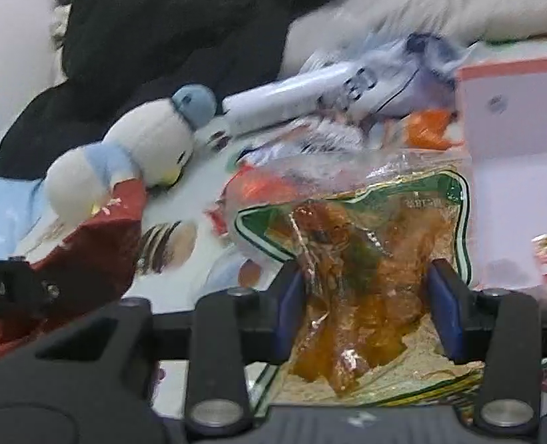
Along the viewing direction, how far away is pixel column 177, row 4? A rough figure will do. 81 cm
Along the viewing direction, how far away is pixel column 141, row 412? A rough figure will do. 6 cm
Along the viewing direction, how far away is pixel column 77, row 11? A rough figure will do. 86 cm
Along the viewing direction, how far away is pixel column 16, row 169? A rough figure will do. 87 cm
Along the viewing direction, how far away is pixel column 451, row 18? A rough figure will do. 76 cm
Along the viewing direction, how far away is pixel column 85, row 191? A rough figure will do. 58 cm
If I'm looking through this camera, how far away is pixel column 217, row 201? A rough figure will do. 62 cm
